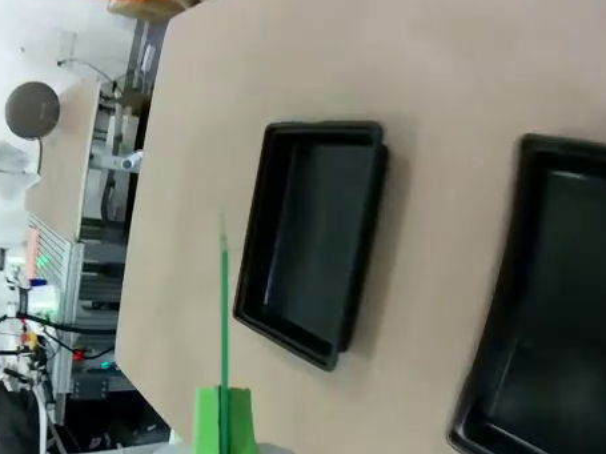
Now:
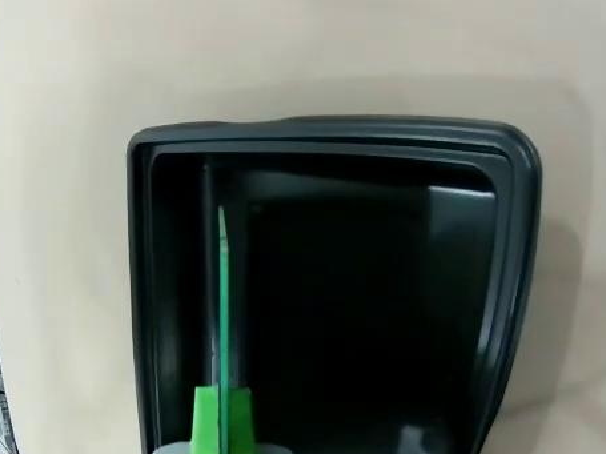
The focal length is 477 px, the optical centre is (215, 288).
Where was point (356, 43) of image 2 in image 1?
[354, 103]
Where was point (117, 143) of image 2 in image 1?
[254, 135]
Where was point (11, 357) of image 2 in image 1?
[137, 271]
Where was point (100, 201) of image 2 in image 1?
[238, 163]
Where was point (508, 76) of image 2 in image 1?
[396, 115]
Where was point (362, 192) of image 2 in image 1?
[348, 154]
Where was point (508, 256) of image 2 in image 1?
[373, 159]
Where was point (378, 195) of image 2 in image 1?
[352, 155]
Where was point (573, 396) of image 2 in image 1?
[409, 219]
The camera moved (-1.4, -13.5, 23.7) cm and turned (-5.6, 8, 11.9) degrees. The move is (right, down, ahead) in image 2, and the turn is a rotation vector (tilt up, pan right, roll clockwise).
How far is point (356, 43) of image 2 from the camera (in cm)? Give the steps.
Match in image 1: (354, 103)
Lens distortion: too large to triangulate
Depth by eye ≈ 12.7 cm
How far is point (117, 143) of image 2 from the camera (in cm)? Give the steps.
Match in image 1: (254, 135)
Lens distortion: too large to triangulate
Depth by eye ≈ 23.6 cm
